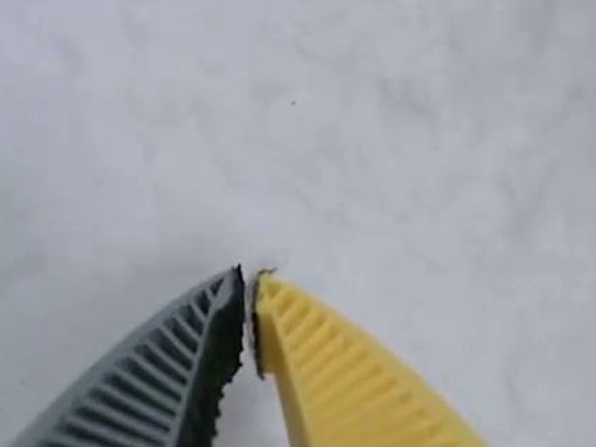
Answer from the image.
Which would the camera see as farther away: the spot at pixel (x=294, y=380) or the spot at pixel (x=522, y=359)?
the spot at pixel (x=522, y=359)
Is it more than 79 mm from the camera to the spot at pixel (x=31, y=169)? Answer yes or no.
yes
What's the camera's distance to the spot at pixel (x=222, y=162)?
roughly 162 mm
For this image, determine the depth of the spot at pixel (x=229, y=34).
roughly 167 mm
